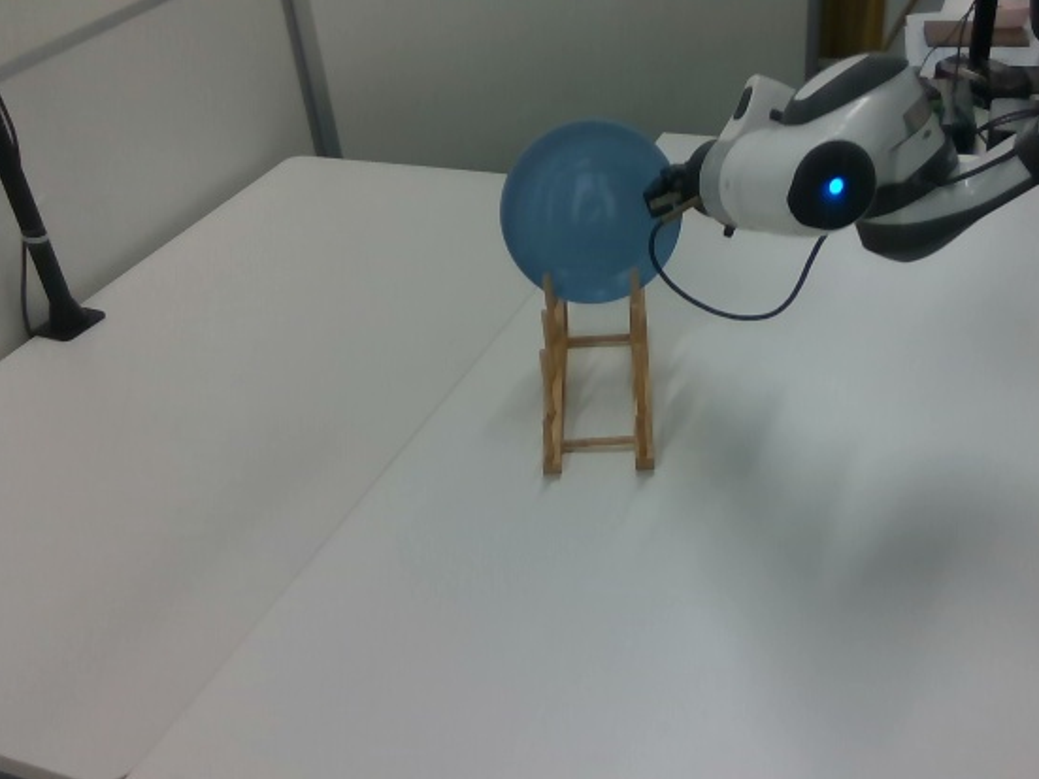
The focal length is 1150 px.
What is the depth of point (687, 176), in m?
1.095
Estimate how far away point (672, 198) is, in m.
1.135
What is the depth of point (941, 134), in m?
0.971
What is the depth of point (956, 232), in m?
0.989
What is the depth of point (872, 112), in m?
0.924
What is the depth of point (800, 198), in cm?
90.8
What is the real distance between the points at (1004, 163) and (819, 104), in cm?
16.2
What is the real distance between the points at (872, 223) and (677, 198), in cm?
21.3
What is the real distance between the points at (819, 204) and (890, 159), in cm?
9.4
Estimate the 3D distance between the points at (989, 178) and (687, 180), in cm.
27.9
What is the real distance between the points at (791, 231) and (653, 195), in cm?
22.9
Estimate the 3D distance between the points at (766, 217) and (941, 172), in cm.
15.4
